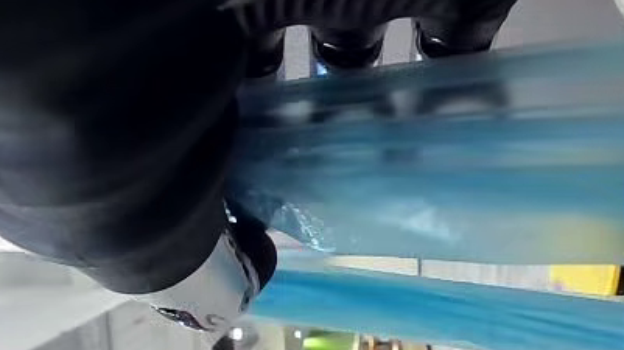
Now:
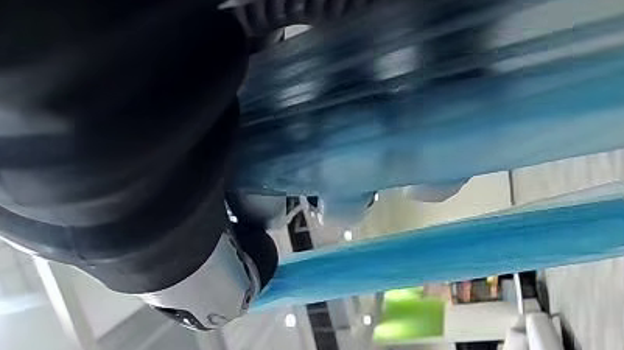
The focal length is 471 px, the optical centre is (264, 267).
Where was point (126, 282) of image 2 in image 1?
on the gripper
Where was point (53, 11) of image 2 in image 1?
on the gripper
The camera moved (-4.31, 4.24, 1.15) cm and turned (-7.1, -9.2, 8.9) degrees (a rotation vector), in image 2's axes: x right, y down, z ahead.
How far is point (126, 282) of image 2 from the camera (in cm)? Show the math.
In image 1: it moves with the camera, so can't triangulate
Depth by eye ≈ 8.1 cm
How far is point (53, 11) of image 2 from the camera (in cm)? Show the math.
In image 1: it moves with the camera, so can't triangulate
Depth by eye ≈ 4.0 cm
